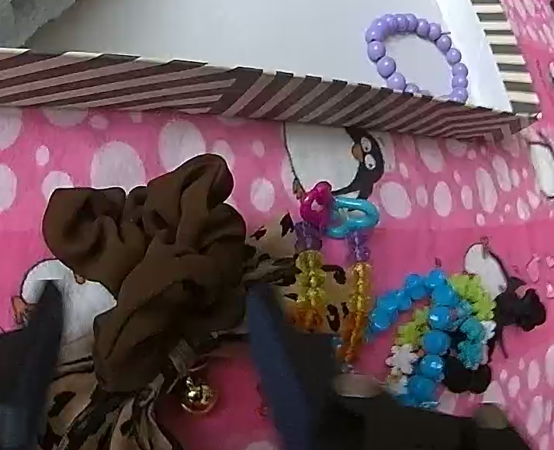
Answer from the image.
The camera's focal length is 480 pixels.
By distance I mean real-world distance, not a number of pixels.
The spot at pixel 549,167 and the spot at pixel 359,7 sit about seventeen centimetres from each other.
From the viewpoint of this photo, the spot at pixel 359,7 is twenty-three centimetres away.
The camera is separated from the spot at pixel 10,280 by thirteen centimetres.
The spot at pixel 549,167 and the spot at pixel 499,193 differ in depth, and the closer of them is the spot at pixel 499,193.
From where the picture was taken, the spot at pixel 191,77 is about fourteen centimetres away.
